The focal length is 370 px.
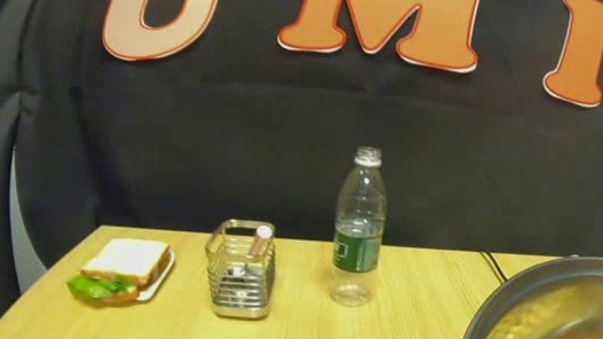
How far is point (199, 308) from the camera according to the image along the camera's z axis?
449 mm

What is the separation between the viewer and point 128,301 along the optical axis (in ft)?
1.49

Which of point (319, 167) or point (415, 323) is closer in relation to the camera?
point (415, 323)

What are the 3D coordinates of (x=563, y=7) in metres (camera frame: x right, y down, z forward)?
(0.471, -0.419, 0.541)

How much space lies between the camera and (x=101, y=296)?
1.385ft

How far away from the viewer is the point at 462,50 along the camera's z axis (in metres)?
0.62

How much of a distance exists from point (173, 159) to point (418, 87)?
51.7cm

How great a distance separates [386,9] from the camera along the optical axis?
0.62 meters

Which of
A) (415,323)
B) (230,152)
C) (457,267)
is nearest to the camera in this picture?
(415,323)

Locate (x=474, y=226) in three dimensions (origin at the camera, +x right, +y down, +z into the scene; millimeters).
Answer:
(364, 130, 705)

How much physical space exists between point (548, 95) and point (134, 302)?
2.719 feet

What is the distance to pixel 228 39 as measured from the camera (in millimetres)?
677

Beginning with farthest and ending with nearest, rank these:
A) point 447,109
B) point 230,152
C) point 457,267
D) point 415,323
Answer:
point 230,152, point 447,109, point 457,267, point 415,323

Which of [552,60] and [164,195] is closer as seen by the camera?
[552,60]

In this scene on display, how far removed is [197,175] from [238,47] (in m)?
0.30

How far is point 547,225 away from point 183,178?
81.3cm

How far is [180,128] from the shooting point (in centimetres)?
74.0

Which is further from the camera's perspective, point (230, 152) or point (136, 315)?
point (230, 152)

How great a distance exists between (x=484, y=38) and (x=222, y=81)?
1.642 ft

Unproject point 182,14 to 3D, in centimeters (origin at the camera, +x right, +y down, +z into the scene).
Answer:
(-26.6, -36.9, 66.8)

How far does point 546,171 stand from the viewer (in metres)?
0.64

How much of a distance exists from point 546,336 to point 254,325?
34.3cm

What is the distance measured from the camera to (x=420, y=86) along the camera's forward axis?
2.132ft
